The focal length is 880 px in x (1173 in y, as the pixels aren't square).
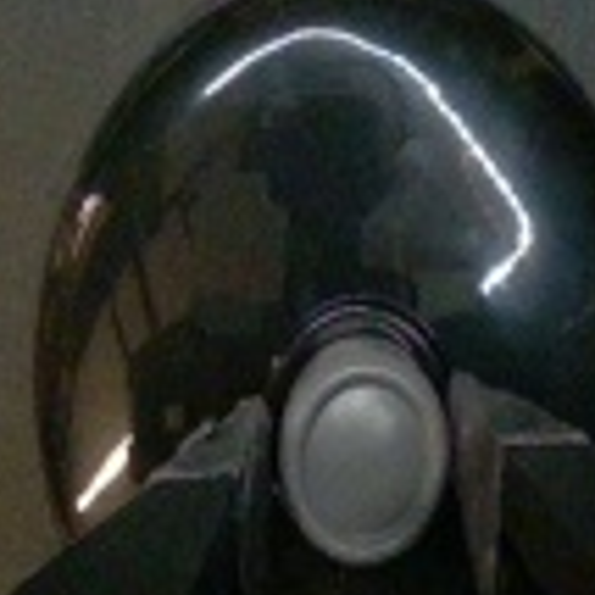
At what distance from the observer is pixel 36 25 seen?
0.14 meters

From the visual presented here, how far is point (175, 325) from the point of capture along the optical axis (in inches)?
5.52

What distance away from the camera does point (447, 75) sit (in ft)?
0.45

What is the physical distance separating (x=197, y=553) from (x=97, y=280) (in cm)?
5.6

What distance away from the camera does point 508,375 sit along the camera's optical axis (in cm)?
14.0

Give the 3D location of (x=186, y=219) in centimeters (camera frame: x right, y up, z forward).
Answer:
(-1.7, 0.9, 13.9)

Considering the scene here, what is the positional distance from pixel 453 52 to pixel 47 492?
87mm

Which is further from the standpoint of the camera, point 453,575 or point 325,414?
point 453,575

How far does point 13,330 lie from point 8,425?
1.2cm

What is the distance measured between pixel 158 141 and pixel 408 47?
1.60 inches

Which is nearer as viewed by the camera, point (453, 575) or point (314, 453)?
point (314, 453)

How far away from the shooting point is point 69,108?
0.475 feet

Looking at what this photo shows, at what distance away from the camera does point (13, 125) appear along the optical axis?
0.14 m

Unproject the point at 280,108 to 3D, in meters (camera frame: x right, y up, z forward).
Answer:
(-0.003, 0.022, 0.137)

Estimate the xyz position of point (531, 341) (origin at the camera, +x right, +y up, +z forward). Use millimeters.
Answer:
(38, -5, 140)

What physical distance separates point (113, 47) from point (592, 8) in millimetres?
78

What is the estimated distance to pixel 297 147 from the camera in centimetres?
13.7

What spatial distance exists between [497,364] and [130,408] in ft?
0.20

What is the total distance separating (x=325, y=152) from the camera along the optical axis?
5.40 inches

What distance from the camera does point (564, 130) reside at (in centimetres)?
13.8
